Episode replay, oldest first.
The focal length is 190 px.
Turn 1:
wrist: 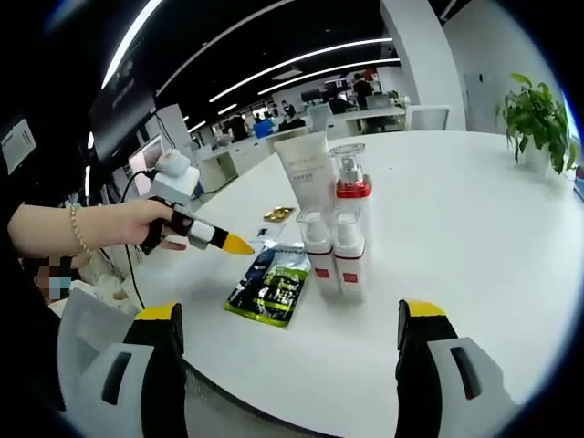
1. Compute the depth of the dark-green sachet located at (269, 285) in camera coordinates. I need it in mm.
About 281 mm
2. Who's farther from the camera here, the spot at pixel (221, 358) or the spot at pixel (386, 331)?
The spot at pixel (221, 358)
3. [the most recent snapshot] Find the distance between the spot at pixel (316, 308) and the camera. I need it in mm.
About 227 mm
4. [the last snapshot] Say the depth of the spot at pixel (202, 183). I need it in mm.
About 3545 mm
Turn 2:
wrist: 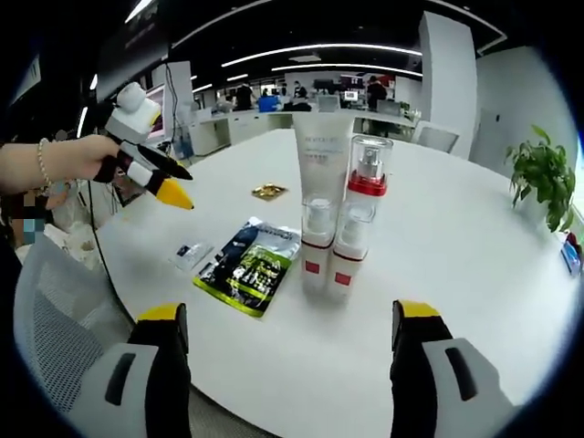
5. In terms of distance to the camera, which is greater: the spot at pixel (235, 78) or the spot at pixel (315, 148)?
The spot at pixel (235, 78)
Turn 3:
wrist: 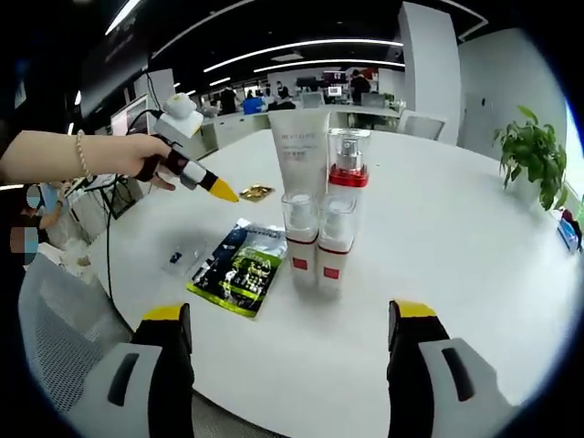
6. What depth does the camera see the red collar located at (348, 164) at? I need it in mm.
About 166 mm
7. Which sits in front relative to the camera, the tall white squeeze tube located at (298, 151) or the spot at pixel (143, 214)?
The tall white squeeze tube located at (298, 151)
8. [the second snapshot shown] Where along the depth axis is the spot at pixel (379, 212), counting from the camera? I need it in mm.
About 349 mm
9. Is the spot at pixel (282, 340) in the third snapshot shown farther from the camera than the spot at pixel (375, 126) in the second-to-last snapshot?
Nope
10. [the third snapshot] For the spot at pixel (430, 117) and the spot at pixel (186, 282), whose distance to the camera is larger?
The spot at pixel (430, 117)
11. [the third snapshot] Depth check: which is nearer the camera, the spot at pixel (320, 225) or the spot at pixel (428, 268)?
The spot at pixel (320, 225)
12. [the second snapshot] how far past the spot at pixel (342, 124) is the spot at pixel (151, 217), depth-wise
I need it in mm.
About 233 mm
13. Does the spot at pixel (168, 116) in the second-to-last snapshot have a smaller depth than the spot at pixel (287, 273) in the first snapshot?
Nope
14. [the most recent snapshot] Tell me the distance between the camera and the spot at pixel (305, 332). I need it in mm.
About 178 mm
